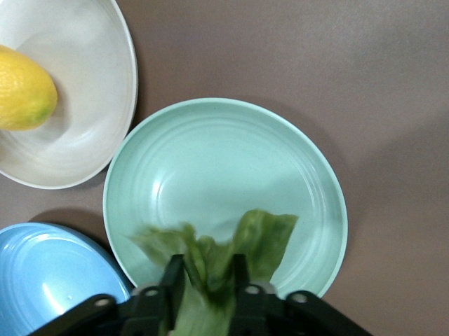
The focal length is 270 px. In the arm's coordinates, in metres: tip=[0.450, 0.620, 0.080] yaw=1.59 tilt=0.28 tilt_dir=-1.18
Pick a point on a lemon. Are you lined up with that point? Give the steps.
Lemon: at (29, 96)
Going straight down, the gripper lands at: (208, 267)
Error right in the image ≈ -0.164 m
Error up in the image ≈ 0.107 m
Image right, in the arm's axes = (cos(yaw), sin(yaw)) = (cos(1.59), sin(1.59)) = (-0.019, 1.000)
Image up, in the arm's axes = (-sin(yaw), cos(yaw)) = (-1.000, -0.019)
Move = error right · image right + error up · image up = -0.164 · (-0.019, 1.000) + 0.107 · (-1.000, -0.019) = (-0.104, -0.166) m
New position = tip + move = (0.450, 0.620) + (-0.104, -0.166) = (0.346, 0.454) m
Distance to move = √((-0.104)² + (-0.166)²) = 0.196 m
Lined up (within 0.02 m)? 0.196 ≥ 0.02, so no
